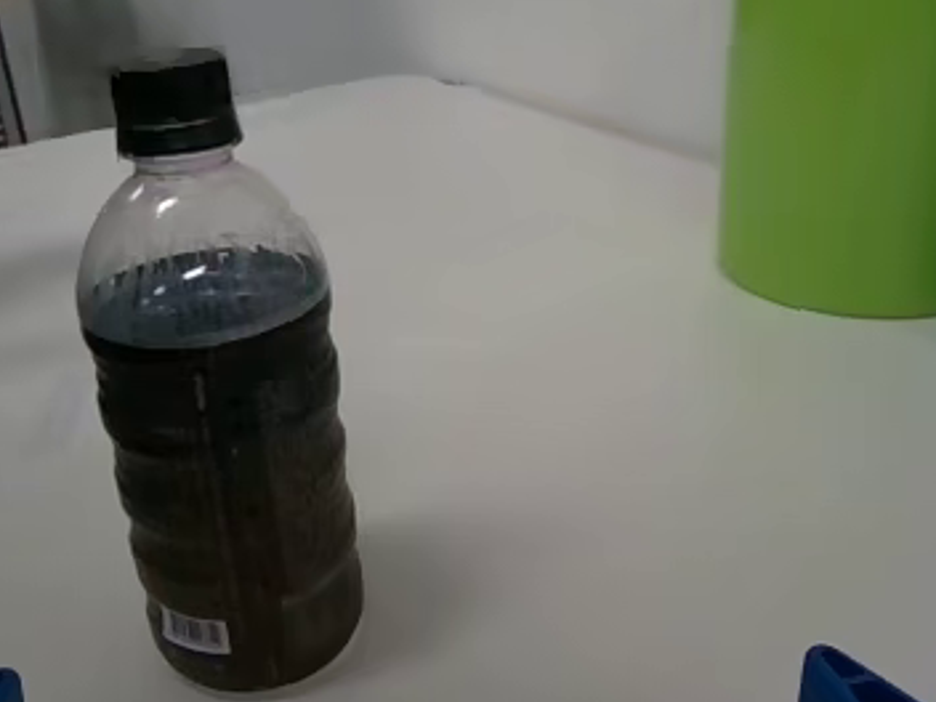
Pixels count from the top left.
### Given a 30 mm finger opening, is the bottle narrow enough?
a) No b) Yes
a

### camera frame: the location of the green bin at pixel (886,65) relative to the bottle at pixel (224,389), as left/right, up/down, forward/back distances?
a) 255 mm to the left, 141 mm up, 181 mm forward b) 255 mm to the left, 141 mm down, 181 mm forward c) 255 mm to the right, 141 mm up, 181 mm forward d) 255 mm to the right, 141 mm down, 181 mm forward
c

